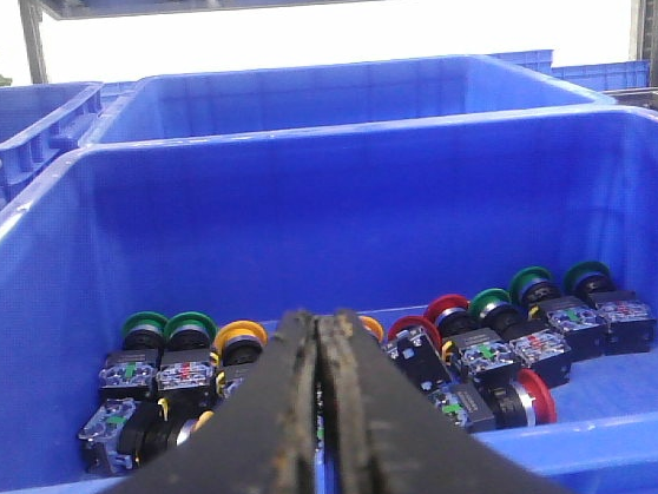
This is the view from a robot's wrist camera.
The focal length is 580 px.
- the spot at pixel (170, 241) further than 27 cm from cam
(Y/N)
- Y
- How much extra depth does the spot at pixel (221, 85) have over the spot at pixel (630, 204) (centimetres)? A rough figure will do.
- 26 cm
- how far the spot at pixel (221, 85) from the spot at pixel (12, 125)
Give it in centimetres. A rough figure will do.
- 25 cm
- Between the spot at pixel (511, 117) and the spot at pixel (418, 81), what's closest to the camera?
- the spot at pixel (511, 117)
